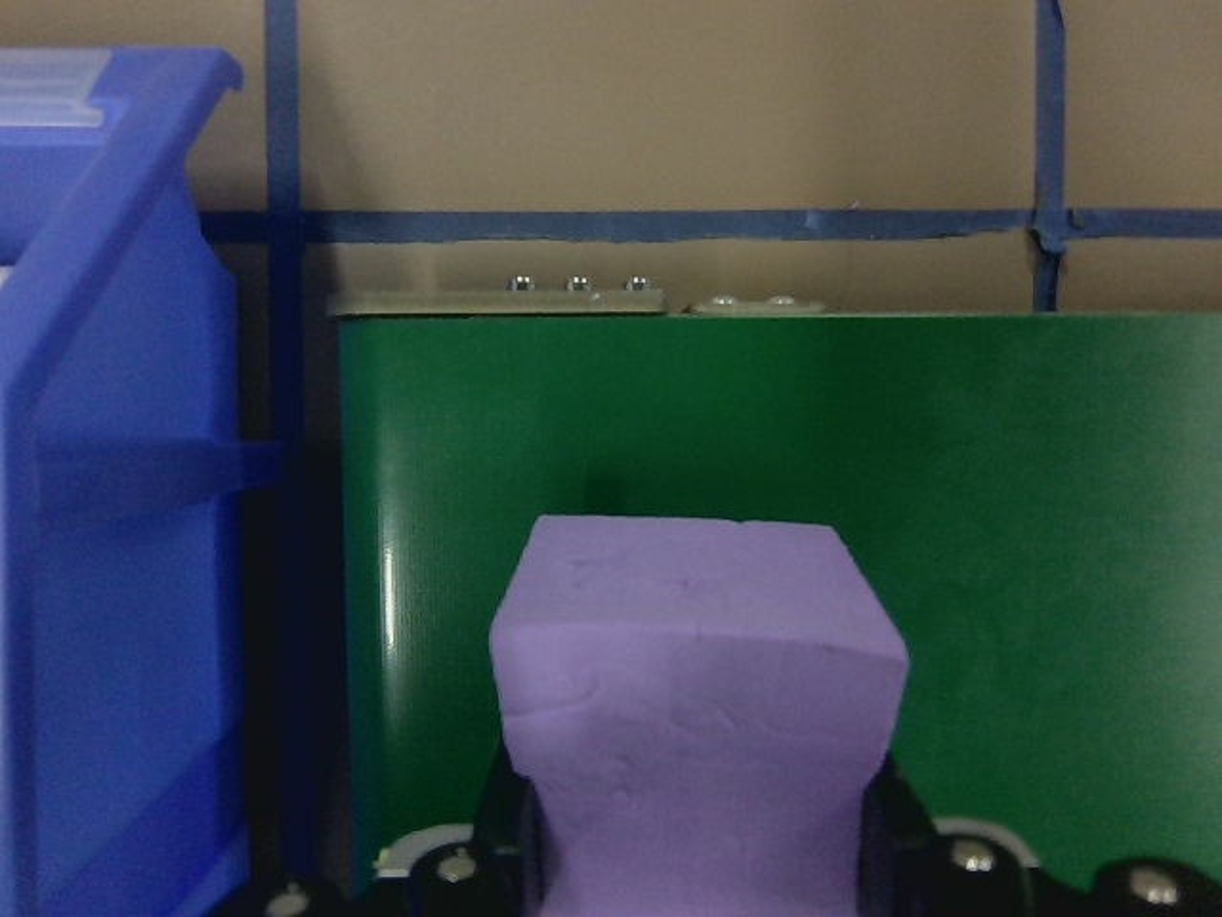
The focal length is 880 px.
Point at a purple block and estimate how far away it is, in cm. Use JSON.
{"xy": [701, 673], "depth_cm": 12.8}
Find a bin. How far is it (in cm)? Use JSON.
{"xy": [125, 463], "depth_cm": 18.1}
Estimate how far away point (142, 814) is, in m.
0.198
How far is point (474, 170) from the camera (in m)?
0.276
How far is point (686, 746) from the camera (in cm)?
13.2
